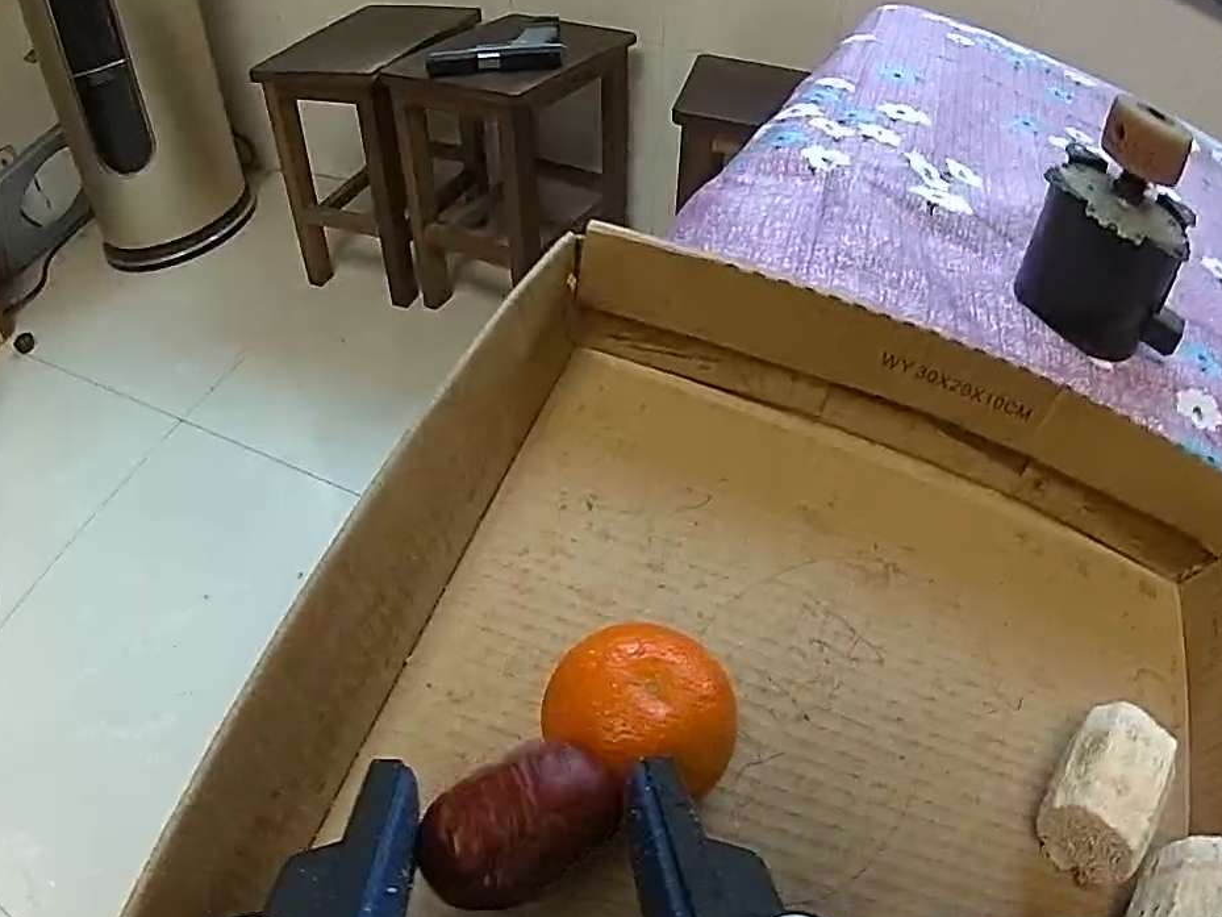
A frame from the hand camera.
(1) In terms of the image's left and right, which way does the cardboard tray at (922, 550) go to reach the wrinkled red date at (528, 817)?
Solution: Left.
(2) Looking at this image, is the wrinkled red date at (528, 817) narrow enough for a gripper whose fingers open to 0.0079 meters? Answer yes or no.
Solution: No.
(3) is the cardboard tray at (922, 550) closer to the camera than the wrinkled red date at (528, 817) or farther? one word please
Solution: Farther.
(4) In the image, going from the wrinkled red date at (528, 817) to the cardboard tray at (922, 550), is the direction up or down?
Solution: Up.
